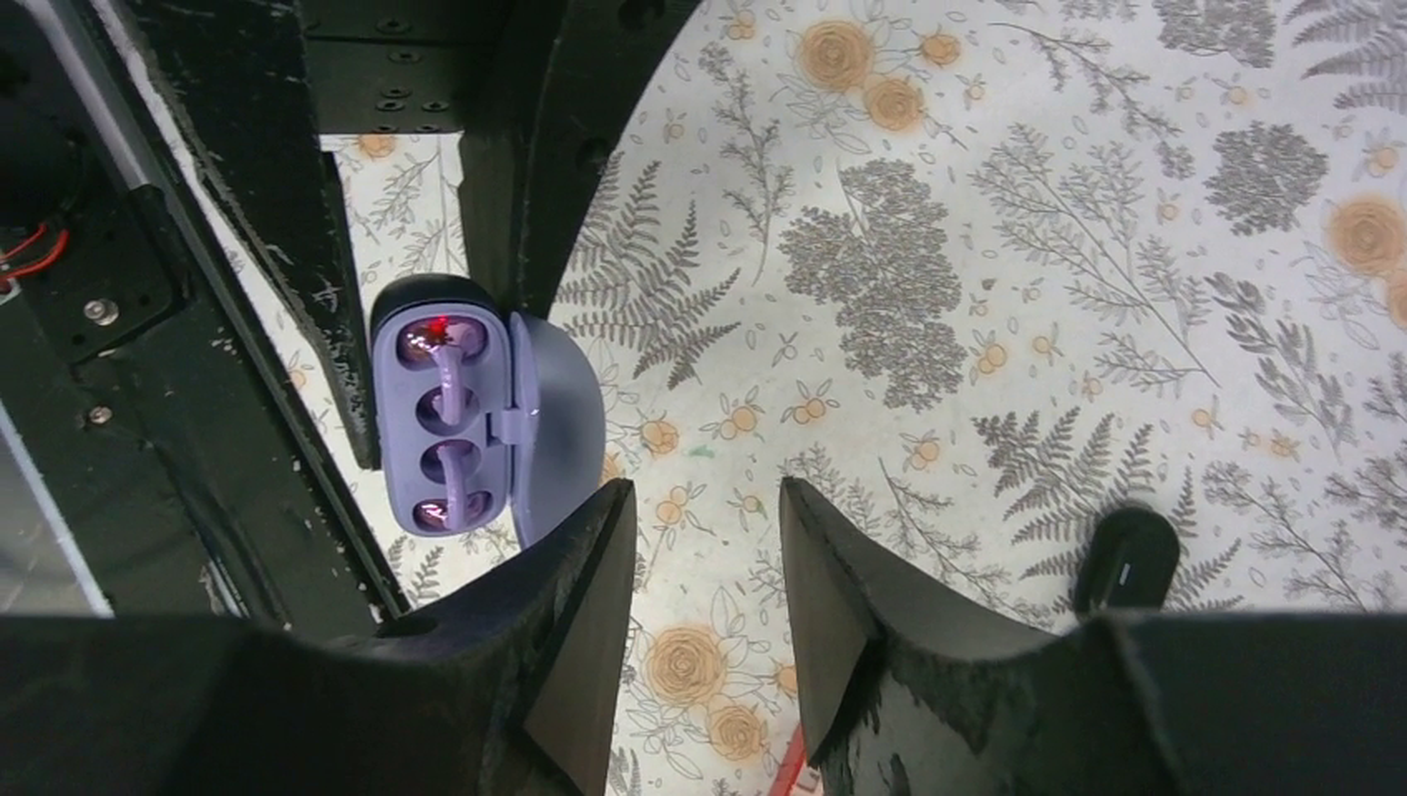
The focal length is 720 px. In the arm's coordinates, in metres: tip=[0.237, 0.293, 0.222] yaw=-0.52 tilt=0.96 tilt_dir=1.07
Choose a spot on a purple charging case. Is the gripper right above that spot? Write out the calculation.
Purple charging case: pixel (490, 410)
Where the gripper would land: (725, 478)
Offset right in the picture: about -0.047 m
Offset up in the picture: about 0.018 m
Picture right, in the arm's axes = (cos(yaw), sin(yaw)) = (cos(-0.52), sin(-0.52)) = (0.868, -0.497)
Picture up, in the arm's axes = (-sin(yaw), cos(yaw)) = (0.497, 0.868)
Move = offset right * picture right + offset up * picture up = -0.047 * (0.868, -0.497) + 0.018 * (0.497, 0.868) = (-0.032, 0.039) m
Target = tip + move = (0.237, 0.293) + (-0.032, 0.039) = (0.205, 0.332) m
Distance to move = sqrt((-0.032)^2 + 0.039^2) = 0.050 m
Lined up (within 0.02 m)? 0.050 >= 0.02, so no
